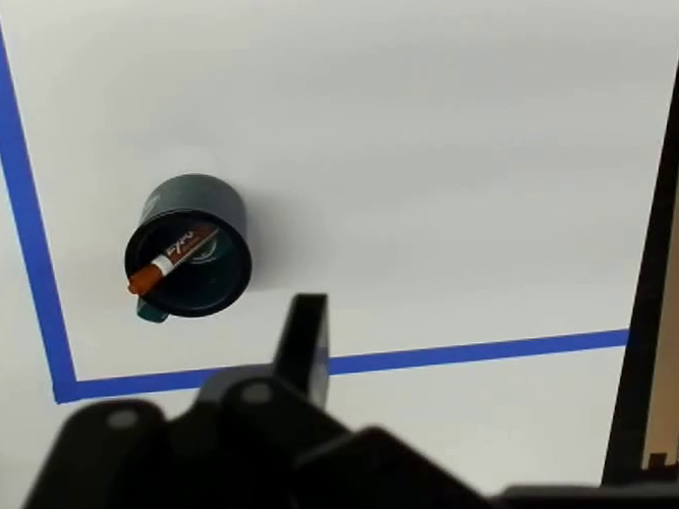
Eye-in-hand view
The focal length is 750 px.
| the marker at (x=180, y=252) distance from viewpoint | 26 in. |
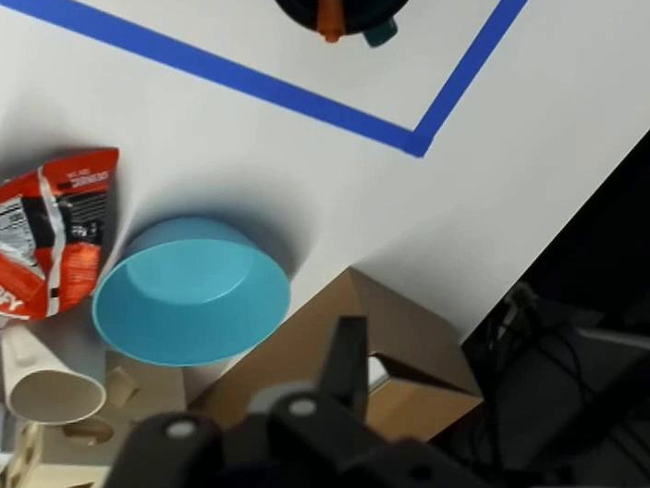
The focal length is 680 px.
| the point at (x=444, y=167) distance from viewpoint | 28 in. |
